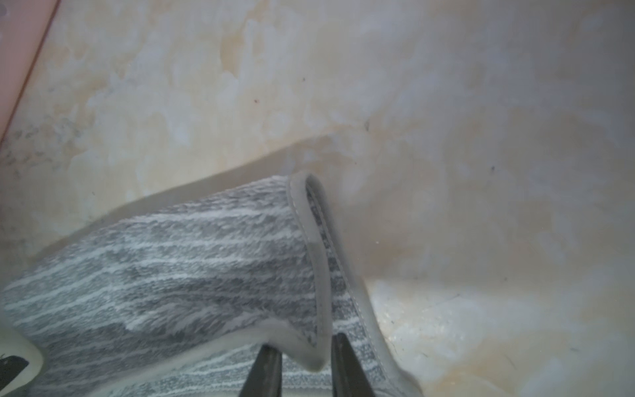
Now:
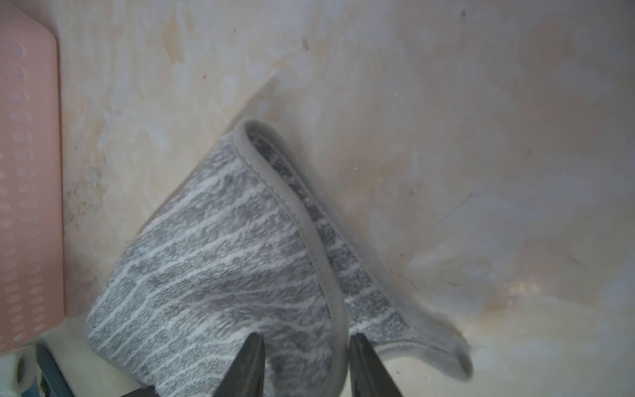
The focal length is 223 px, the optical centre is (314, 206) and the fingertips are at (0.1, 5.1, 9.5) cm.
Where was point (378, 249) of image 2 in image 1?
[376, 311]
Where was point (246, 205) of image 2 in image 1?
[274, 242]
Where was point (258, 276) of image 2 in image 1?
[257, 302]
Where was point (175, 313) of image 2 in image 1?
[152, 308]
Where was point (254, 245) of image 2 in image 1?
[264, 274]
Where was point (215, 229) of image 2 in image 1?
[230, 250]
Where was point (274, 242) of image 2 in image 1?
[285, 278]
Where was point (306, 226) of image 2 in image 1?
[322, 274]
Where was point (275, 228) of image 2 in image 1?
[293, 267]
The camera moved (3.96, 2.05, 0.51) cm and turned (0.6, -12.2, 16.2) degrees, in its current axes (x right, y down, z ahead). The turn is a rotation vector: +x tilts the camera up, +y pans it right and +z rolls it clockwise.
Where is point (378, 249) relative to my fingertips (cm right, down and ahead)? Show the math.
In image 1: (376, 311)
Lens distortion: small
With the camera's turn undone = (376, 311) rotated by (-0.6, 12.2, -16.2) degrees = (463, 294)
Shift in x = 463 - 378 = 85 px
Pixels from centre = 463 - 314 = 149 px
Depth = (focal length × move right - pixels from centre × move ahead) / shift = (223 × 3.96 - 149 × 0.51) / 85 = (883.08 - 75.99) / 85 = 807.09 / 85 = 9.5 cm
Right of the camera = (x - centre x) × depth / focal length = (378 - 314) × 9.5 / 223 = 2.7 cm
Down from the camera = (y - centre y) × depth / focal length = (249 - 206) × 9.5 / 223 = 1.8 cm
From the fingertips = (right, down, depth) - fingertips = (2.7, 1.8, 9.5) - (0.1, 5.1, 9.5) = (2.6, -3.3, 0.0) cm
Would the fingertips close on that exact spot? no
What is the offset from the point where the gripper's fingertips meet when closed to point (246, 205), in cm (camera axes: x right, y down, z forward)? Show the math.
In image 1: (274, 242)
Lens distortion: small
With the camera's turn undone = (274, 242) rotated by (-0.6, 12.2, -16.2) degrees = (333, 247)
Shift in x = 333 - 246 = 87 px
Pixels from centre = 333 - 314 = 19 px
Depth = (focal length × move right - pixels from centre × move ahead) / shift = (223 × 3.96 - 19 × 0.51) / 87 = (883.08 - 9.69) / 87 = 873.39 / 87 = 10.0 cm
Right of the camera = (x - centre x) × depth / focal length = (246 - 314) × 10.0 / 223 = -3.0 cm
Down from the camera = (y - centre y) × depth / focal length = (205 - 206) × 10.0 / 223 = 0.0 cm
From the fingertips = (right, down, depth) - fingertips = (-3.0, 0.0, 10.0) - (0.1, 5.1, 9.5) = (-3.1, -5.1, 0.5) cm
Would the fingertips close on that exact spot? no
